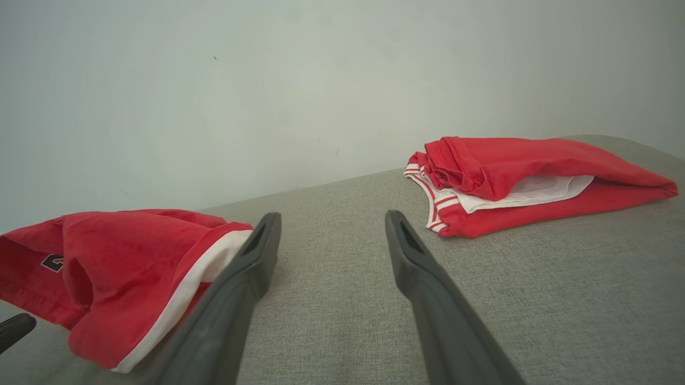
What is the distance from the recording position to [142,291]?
0.674 feet

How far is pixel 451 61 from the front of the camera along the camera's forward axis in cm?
46.9

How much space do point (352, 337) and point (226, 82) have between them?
0.52 meters

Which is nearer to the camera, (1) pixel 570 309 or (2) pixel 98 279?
(1) pixel 570 309

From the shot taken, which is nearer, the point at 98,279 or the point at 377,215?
the point at 98,279

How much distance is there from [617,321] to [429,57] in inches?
17.82

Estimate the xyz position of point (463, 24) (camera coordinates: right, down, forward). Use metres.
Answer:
(0.210, -0.285, 0.441)

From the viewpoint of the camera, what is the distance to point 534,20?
0.43 metres

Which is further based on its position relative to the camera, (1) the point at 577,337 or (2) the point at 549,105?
(2) the point at 549,105

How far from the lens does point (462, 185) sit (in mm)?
253

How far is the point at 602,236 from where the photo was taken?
8.04 inches

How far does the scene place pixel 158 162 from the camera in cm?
61.2

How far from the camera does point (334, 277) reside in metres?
0.23

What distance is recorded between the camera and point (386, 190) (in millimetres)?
353

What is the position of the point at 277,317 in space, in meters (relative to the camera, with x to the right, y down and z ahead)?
(-0.052, 0.104, 0.213)

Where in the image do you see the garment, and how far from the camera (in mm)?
(134,267), 212 mm

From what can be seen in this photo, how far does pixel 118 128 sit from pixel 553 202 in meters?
0.80

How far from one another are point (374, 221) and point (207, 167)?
0.48 m
